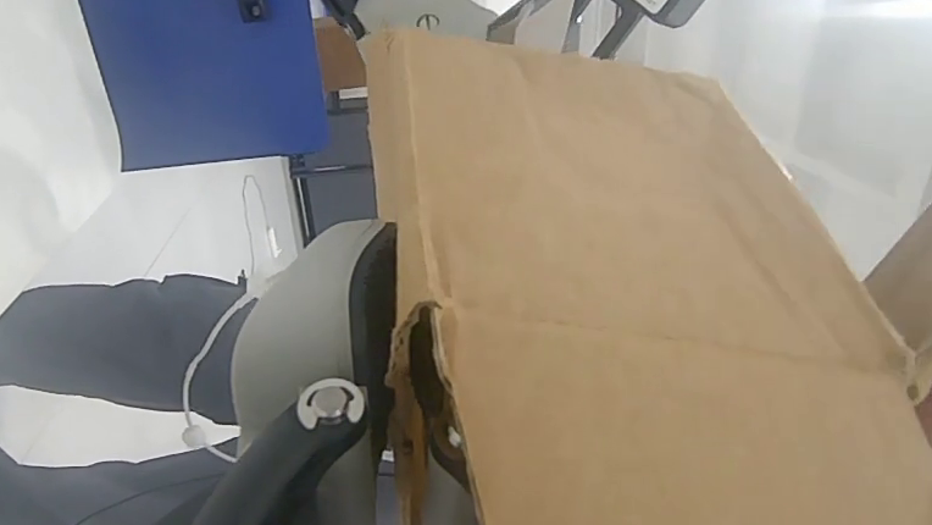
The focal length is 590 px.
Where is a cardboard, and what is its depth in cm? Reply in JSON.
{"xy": [667, 376], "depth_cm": 7.8}
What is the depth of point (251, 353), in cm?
10.6
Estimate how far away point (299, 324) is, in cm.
10.5
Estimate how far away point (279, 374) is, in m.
0.102
